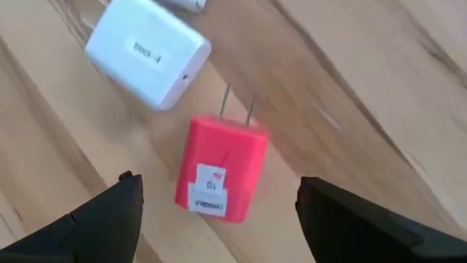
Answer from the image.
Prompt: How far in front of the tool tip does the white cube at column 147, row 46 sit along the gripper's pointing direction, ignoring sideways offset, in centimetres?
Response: 3.7

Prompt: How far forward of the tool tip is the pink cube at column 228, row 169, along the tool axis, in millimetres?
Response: 15

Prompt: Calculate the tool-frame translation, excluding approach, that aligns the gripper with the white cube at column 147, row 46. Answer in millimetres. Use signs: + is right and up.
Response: -30, 44

